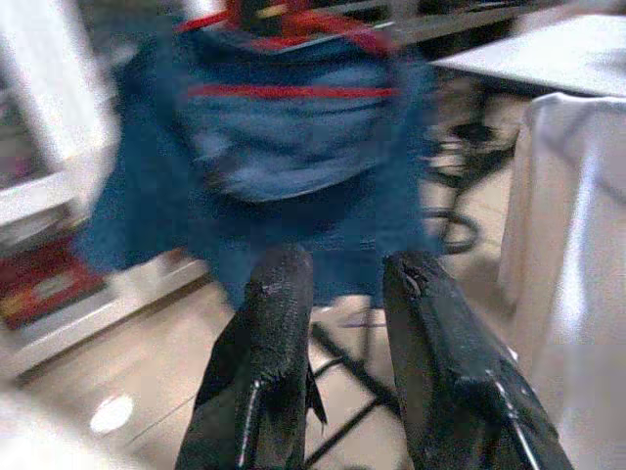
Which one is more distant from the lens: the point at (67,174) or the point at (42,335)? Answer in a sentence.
Ranking the point at (67,174) and the point at (42,335) by depth, the farther comes out as the point at (42,335).
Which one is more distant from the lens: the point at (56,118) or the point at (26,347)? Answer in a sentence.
Ranking the point at (56,118) and the point at (26,347) by depth, the farther comes out as the point at (26,347).
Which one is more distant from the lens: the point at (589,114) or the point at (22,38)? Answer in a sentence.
Ranking the point at (589,114) and the point at (22,38) by depth, the farther comes out as the point at (22,38).
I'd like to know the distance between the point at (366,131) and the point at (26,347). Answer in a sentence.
The Euclidean distance from the point at (366,131) to the point at (26,347) measures 1.083m.
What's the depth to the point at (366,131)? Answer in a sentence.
The scene depth at the point at (366,131) is 0.393m.
